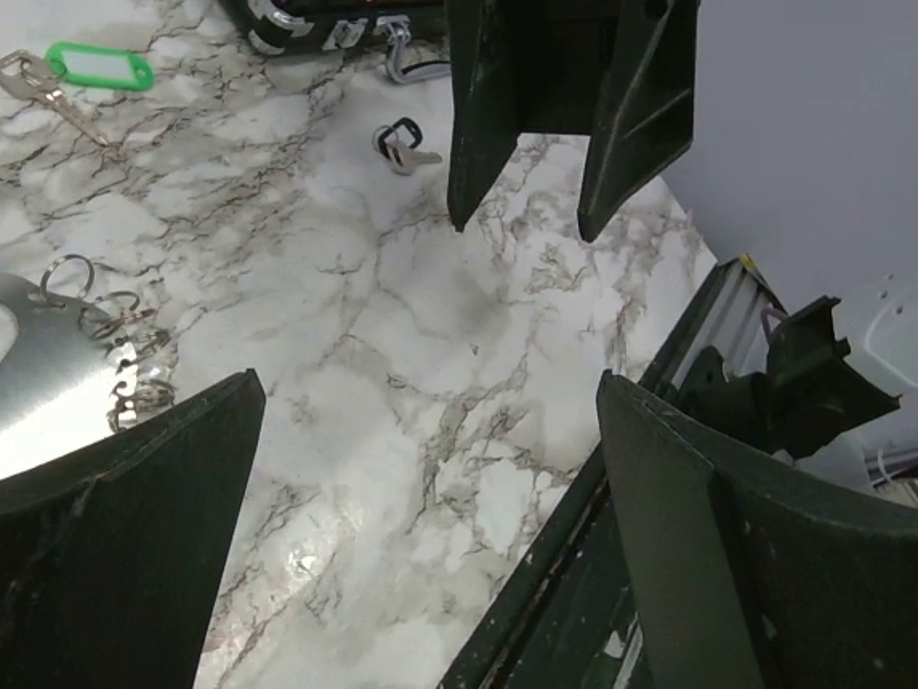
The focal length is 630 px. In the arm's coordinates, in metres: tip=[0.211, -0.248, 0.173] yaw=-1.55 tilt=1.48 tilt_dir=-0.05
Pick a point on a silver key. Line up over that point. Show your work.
Silver key: at (31, 84)
Spot straight below the gripper: (200, 528)
Gap right in the image ≈ -0.119 m
Gap up in the image ≈ 0.177 m
Image right, in the arm's axes = (cos(yaw), sin(yaw)) = (cos(-1.55), sin(-1.55)) = (0.021, -1.000)
Image up, in the arm's axes = (-sin(yaw), cos(yaw)) = (1.000, 0.021)
Move = gap right * image right + gap up * image up = -0.119 * (0.021, -1.000) + 0.177 * (1.000, 0.021) = (0.175, 0.123) m
Goal = tip + move = (0.211, -0.248) + (0.175, 0.123) = (0.386, -0.125) m
Distance to move = sqrt(0.175^2 + 0.123^2) = 0.214 m
Lined up already (within 0.02 m)? 0.214 >= 0.02, so no
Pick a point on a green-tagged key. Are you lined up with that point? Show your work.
Green-tagged key: at (82, 64)
Spot straight below the gripper: (200, 528)
Gap right in the image ≈ -0.106 m
Gap up in the image ≈ 0.199 m
Image right, in the arm's axes = (cos(yaw), sin(yaw)) = (cos(-1.55), sin(-1.55)) = (0.021, -1.000)
Image up, in the arm's axes = (-sin(yaw), cos(yaw)) = (1.000, 0.021)
Move = gap right * image right + gap up * image up = -0.106 * (0.021, -1.000) + 0.199 * (1.000, 0.021) = (0.197, 0.110) m
Goal = tip + move = (0.211, -0.248) + (0.197, 0.110) = (0.408, -0.138) m
Distance to move = sqrt(0.197^2 + 0.110^2) = 0.226 m
Lined up (within 0.02 m)? 0.226 >= 0.02, so no
